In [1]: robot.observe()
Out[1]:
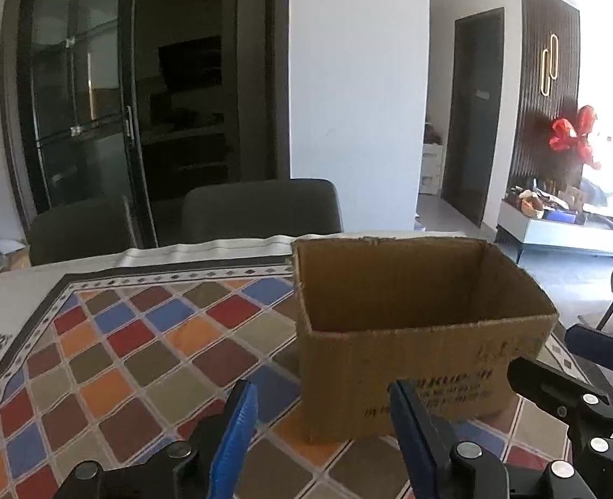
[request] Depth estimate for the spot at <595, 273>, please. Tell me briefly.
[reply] Roughly 205.2 centimeters from the viewpoint.
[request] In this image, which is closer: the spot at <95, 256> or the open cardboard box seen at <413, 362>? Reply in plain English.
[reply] The open cardboard box seen at <413, 362>, by the look of it.
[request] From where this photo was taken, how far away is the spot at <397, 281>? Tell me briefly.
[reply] Looks like 36.7 centimeters.
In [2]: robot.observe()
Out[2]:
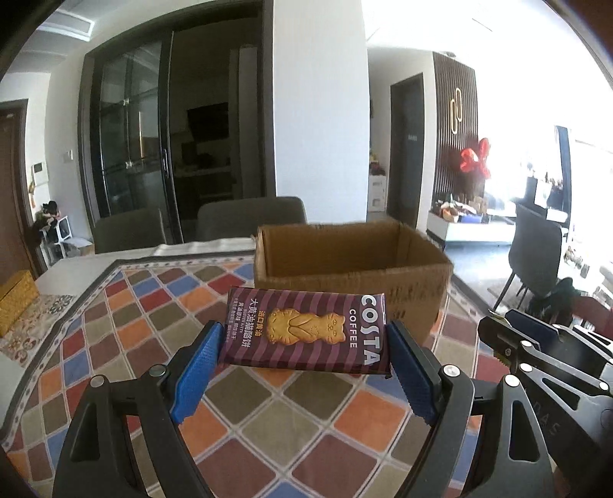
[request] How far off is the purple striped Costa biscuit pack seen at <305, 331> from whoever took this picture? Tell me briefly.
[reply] Somewhere near 10.9 centimeters.
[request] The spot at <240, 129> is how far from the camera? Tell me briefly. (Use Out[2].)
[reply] Maybe 138.0 centimeters.
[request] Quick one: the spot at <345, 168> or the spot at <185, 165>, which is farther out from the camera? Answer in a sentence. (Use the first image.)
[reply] My answer is the spot at <185, 165>.
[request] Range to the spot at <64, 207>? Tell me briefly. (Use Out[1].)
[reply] 76.0 centimeters.
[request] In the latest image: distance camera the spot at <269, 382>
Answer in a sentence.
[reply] The spot at <269, 382> sits about 27.5 centimeters away.
